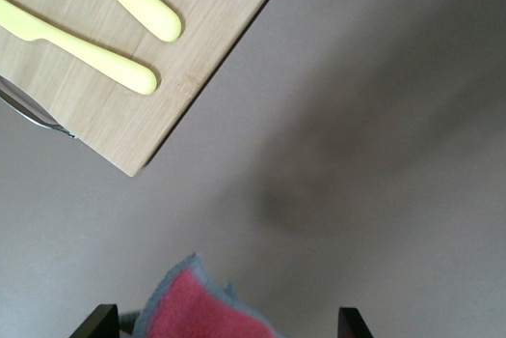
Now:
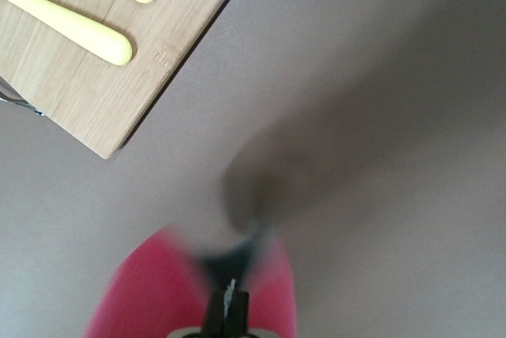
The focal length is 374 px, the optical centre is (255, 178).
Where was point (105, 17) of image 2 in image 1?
[133, 53]
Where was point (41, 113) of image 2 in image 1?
[74, 136]
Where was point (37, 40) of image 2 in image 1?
[72, 73]
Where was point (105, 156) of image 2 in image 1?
[131, 174]
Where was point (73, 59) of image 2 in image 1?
[104, 89]
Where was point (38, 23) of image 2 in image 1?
[74, 59]
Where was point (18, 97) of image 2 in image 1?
[55, 122]
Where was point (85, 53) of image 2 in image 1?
[115, 84]
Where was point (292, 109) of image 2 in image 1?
[299, 131]
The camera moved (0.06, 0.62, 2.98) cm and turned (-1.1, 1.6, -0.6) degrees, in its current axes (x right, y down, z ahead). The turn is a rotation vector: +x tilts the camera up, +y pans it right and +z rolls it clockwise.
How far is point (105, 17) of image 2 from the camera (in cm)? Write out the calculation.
Match in image 1: (133, 53)
Lens distortion: small
Corrected for the turn = (133, 53) rotated by (1.1, -1.6, 0.6) degrees = (122, 42)
Disparity in y = 42 - 17 = 25 px
Pixels from centre = 42 - 178 = -136 px
Depth = (focal length * move down - pixels from centre * move ahead) / disparity = (374 * 0.62 - (-136) * 2.98) / 25 = (231.88 - (-405.28)) / 25 = 637.16 / 25 = 25.5 cm
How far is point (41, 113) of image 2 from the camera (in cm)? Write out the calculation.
Match in image 1: (74, 136)
Lens distortion: small
Corrected for the turn = (74, 136) rotated by (1.1, -1.6, 0.6) degrees = (61, 126)
Disparity in x = 61 - 41 = 20 px
Pixels from centre = 61 - 255 = -194 px
Depth = (focal length * move right - pixels from centre * move ahead) / disparity = (374 * 0.06 - (-194) * 2.98) / 20 = (22.44 - (-578.12)) / 20 = 600.56 / 20 = 30.0 cm
